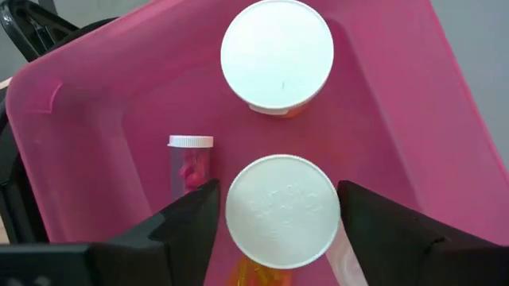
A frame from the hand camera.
Would a stick that only spans the distance from the camera to the small vial seen at (189, 162) be long enough to touch the white-capped orange bottle seen at (283, 210) from the camera? yes
If you ran a tape measure from the lens to each object, which of the white-capped orange bottle seen at (283, 210) or the small vial seen at (189, 162) would give the larger reading? the small vial
Viewed upside down, would the white-capped orange bottle seen at (283, 210) look lower in the photo than the small vial seen at (189, 162)? no
If someone looked at this image through the back of the sheet, on which side of the white-capped orange bottle seen at (283, 210) would they see the small vial seen at (189, 162), left or right? right
If I rotate the picture 90 degrees clockwise, is the gripper above or below the small vial seen at (189, 162)? below
